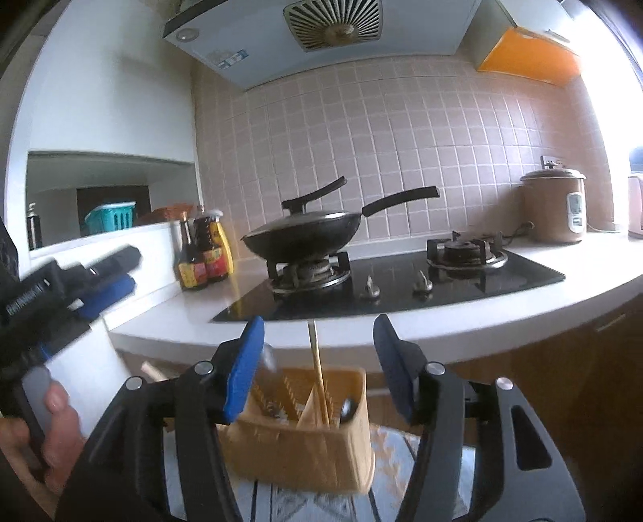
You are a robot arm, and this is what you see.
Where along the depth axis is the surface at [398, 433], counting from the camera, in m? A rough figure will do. 0.25 meters.
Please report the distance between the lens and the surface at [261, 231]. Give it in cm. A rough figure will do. 51 centimeters.
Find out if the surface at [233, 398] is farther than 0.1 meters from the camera No.
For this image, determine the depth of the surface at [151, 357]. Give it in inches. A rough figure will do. 17 inches.
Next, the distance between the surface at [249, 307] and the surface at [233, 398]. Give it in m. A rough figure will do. 0.47 meters.
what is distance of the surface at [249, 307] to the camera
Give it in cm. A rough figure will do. 51 centimeters.
